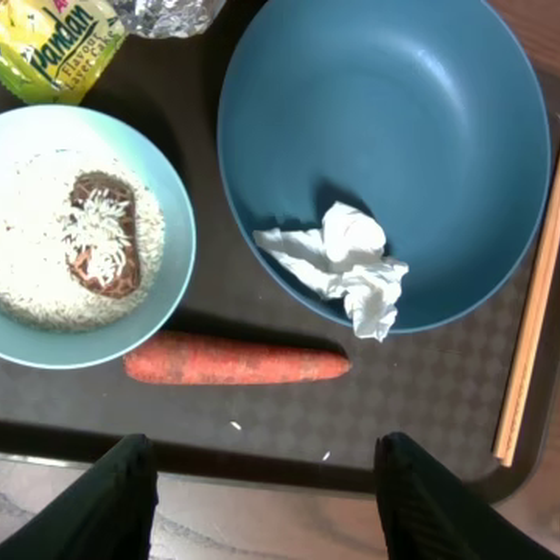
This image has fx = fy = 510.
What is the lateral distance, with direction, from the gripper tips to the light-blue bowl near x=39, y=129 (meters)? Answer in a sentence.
The left/right gap between the gripper fingers and the light-blue bowl near x=39, y=129 measures 0.108 m left.
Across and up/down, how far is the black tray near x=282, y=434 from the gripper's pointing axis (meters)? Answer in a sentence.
It's 0.010 m right and 0.151 m down in the gripper's frame.
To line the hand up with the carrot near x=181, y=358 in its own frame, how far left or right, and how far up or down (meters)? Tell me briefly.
The gripper should go 0.044 m left and 0.081 m down.
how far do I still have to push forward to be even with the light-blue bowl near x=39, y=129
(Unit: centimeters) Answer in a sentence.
Along where the gripper points, the separation between its tips and the light-blue bowl near x=39, y=129 is 17.7 cm.
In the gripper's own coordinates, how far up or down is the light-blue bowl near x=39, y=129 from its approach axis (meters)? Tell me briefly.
It's 0.031 m up.
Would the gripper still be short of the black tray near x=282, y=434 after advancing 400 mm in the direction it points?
No
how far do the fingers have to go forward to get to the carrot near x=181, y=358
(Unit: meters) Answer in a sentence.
Only counting the approach direction, the carrot near x=181, y=358 is forward of the fingertip plane by 0.149 m.
